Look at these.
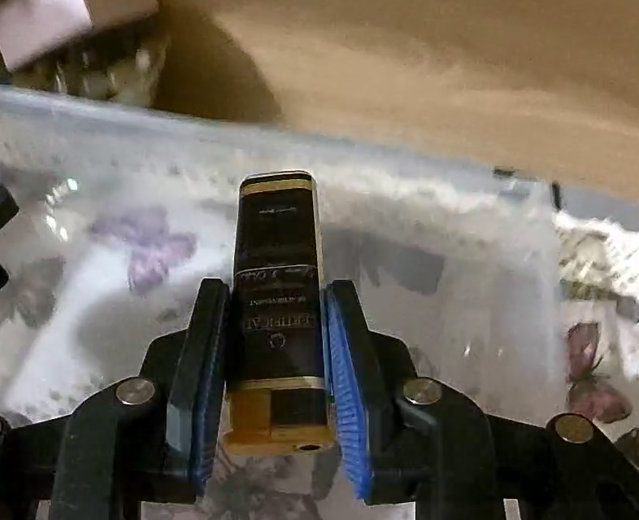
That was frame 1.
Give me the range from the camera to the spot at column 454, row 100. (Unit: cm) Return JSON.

{"result_cm": 27.6}

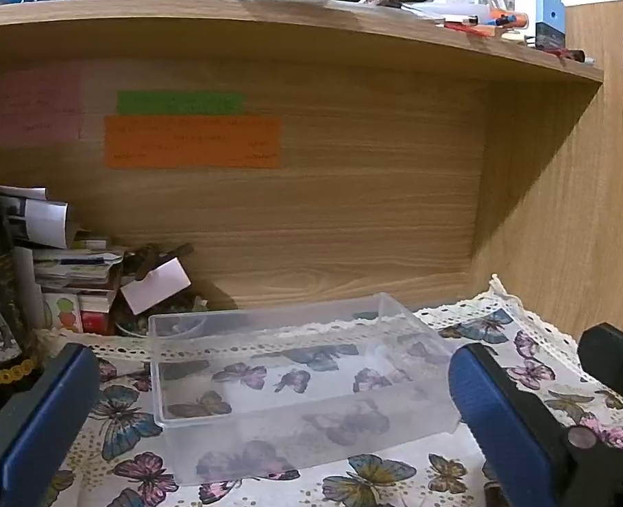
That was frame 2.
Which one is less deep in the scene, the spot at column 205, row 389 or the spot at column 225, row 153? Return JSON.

{"result": "spot at column 205, row 389"}

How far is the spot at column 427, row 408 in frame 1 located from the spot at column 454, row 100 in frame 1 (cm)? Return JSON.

{"result_cm": 23.7}

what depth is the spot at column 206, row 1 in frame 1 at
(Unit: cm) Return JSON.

{"result_cm": 26.0}

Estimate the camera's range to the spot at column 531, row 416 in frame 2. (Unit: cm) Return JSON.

{"result_cm": 7.7}

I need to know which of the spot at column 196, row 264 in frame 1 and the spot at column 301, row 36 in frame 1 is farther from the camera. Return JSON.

{"result": "spot at column 301, row 36 in frame 1"}

